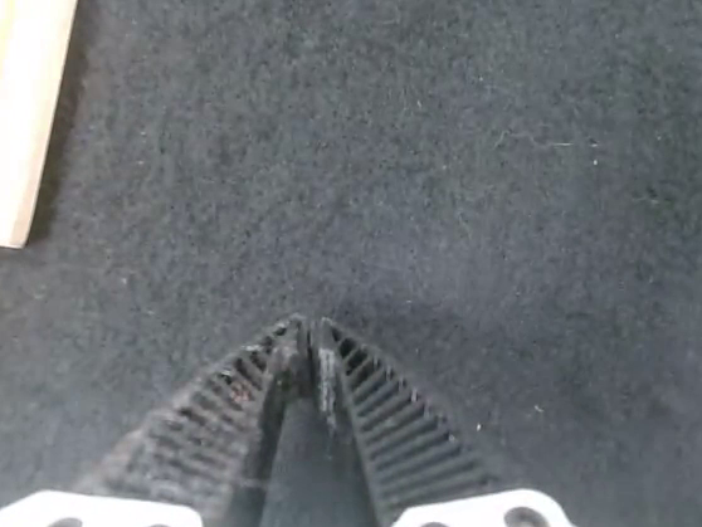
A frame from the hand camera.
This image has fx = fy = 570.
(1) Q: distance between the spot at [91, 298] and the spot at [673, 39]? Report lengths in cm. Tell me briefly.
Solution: My estimate is 16.3 centimeters.
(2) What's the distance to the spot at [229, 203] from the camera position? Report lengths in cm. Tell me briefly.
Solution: Its depth is about 13.8 centimeters.
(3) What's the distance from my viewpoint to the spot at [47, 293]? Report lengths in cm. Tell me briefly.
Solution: Maybe 13.2 centimeters.
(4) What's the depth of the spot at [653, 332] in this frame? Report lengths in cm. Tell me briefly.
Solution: Maybe 14.8 centimeters.
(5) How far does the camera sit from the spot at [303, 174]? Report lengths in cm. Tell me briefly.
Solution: 14.0 centimeters from the camera.
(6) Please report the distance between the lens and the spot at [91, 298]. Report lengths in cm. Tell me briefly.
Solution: Approximately 13.3 centimeters.
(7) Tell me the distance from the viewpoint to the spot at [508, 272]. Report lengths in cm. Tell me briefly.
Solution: About 14.5 centimeters.
